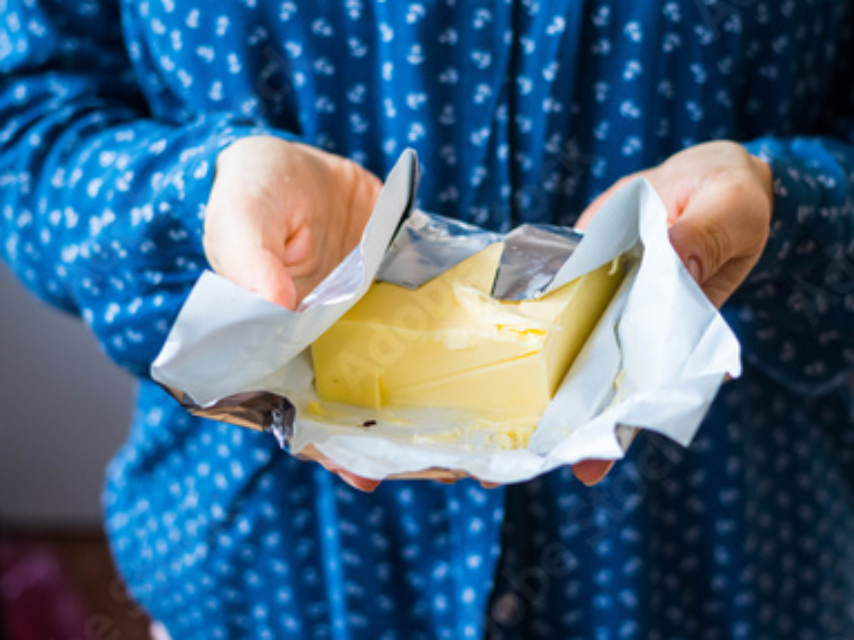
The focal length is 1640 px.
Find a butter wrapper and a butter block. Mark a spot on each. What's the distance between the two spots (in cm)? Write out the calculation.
Butter wrapper: at (414, 250), depth ~ 53.7 cm
Butter block: at (461, 345), depth ~ 54.0 cm
Gap in the image plane ~ 3.5 cm
Depth gap = 54.0 - 53.7 = 0.3 cm
Total distance = sqrt(gap in the image plane**2 + depth gap**2) = sqrt(3.5**2 + 0.3**2) = 3.5 cm
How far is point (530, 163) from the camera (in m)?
0.557
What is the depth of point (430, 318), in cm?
54.6
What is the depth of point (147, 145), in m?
0.558
